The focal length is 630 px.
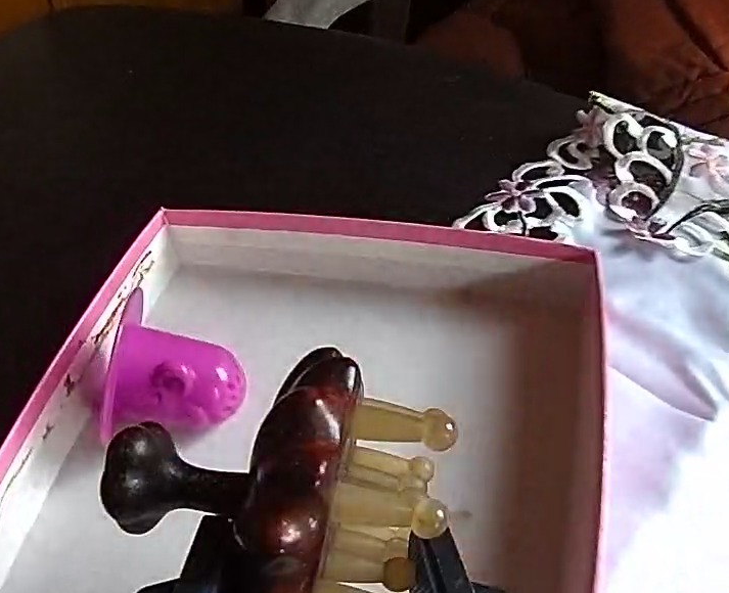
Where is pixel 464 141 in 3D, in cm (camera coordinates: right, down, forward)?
(5.6, -8.7, 34.4)

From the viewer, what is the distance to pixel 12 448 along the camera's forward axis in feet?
0.616

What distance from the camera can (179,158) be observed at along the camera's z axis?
14.17 inches

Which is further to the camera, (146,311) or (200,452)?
(146,311)

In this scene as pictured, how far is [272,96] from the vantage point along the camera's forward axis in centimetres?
40.4

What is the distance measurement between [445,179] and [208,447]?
0.184m

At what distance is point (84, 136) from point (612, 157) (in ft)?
1.111

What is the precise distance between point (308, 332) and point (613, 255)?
142 mm

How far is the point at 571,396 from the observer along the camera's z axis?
211 millimetres

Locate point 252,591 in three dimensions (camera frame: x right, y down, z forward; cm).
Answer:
(-1.7, 4.6, 9.0)

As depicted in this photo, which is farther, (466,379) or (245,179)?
(245,179)

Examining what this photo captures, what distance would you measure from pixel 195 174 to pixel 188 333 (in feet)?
0.423

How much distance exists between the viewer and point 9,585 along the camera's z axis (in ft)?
0.580

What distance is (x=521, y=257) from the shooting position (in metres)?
0.236

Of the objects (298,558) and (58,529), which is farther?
(58,529)

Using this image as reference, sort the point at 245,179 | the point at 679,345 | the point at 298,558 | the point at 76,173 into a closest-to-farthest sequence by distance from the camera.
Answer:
the point at 298,558
the point at 679,345
the point at 245,179
the point at 76,173

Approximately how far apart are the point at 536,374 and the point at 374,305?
0.071 meters

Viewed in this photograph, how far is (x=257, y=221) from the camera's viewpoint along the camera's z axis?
0.260 meters

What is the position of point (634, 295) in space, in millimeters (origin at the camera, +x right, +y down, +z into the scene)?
(115, -2, 252)

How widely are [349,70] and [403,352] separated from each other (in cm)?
25.9

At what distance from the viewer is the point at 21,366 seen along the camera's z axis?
25.4 centimetres

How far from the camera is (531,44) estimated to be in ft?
2.084

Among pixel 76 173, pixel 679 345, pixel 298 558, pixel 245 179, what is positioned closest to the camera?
pixel 298 558
